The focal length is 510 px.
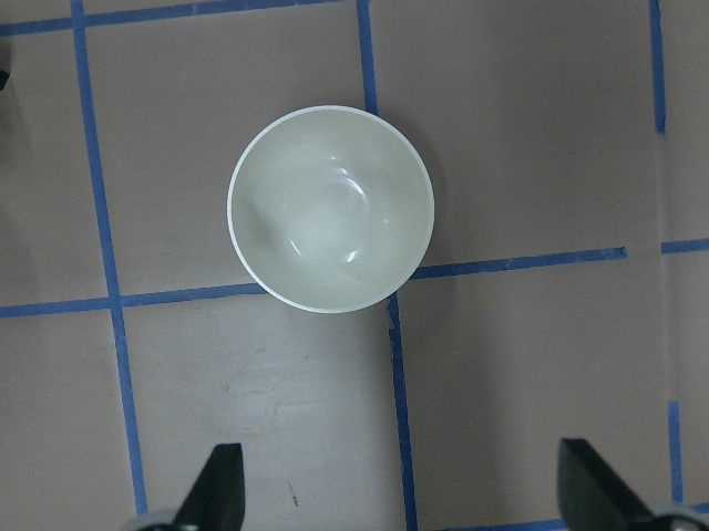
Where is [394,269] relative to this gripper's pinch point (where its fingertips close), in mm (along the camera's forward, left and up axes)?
(245, -17, 56)

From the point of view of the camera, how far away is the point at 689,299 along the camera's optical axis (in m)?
0.447

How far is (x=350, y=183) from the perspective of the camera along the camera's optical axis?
443 millimetres

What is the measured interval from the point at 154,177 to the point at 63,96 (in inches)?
3.97

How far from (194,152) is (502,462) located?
0.383 m

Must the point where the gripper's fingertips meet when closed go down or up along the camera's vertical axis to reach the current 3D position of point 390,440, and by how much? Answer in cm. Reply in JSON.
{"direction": "down", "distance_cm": 9.7}

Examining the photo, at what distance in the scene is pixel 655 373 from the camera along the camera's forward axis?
0.452m

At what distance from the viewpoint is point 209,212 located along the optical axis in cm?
44.2

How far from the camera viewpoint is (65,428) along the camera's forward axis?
454 mm

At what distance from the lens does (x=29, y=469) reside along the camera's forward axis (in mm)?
457

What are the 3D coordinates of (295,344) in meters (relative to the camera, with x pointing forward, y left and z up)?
(0.451, 0.055, -0.068)

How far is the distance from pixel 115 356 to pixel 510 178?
1.232ft

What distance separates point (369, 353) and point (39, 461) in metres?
0.310

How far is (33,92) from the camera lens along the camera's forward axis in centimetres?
43.2

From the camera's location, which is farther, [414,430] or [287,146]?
[414,430]

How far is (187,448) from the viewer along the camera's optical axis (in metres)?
0.456

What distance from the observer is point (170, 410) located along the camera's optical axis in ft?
1.487

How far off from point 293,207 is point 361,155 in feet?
0.242

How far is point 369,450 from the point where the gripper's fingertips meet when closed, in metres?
0.315

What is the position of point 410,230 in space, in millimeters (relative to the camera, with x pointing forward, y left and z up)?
(409, -42, 30)

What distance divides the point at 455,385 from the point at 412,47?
0.962 feet

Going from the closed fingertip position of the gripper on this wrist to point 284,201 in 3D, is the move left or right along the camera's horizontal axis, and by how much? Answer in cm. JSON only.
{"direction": "left", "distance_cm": 7.6}

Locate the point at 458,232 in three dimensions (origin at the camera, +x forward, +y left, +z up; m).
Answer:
(0.444, -0.087, 0.030)
